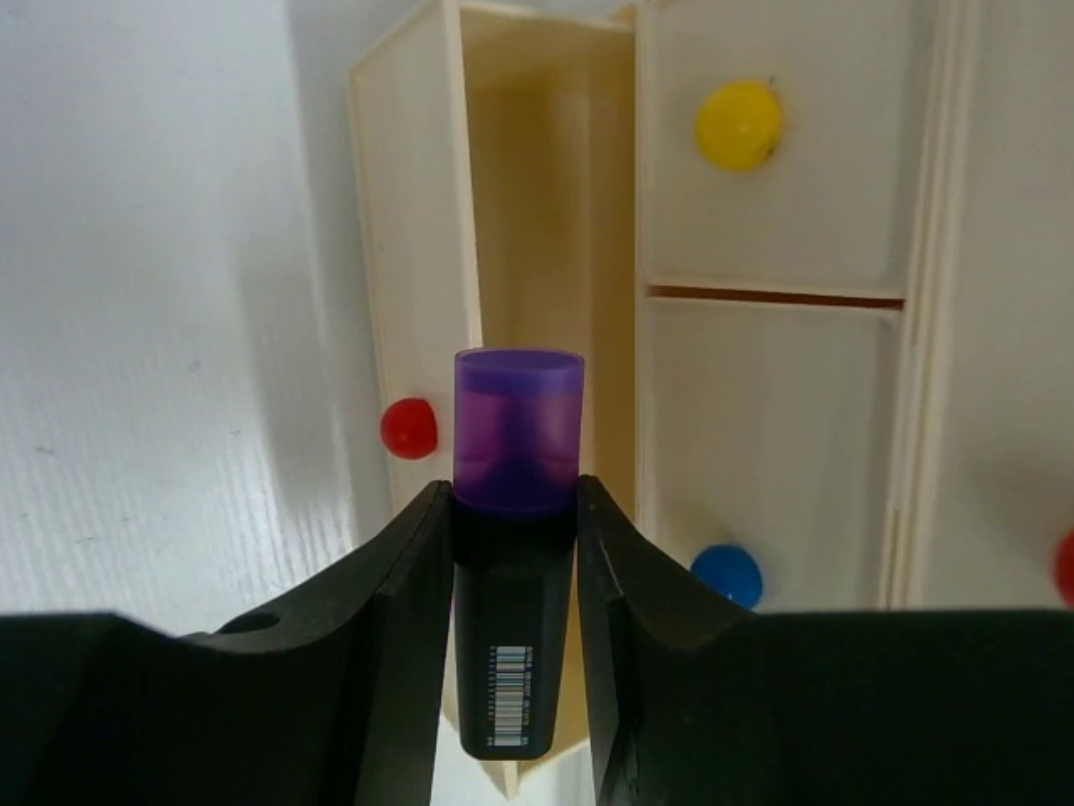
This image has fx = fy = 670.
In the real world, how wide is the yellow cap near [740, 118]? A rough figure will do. About 2 centimeters
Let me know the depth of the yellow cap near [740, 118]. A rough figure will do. About 14 centimeters
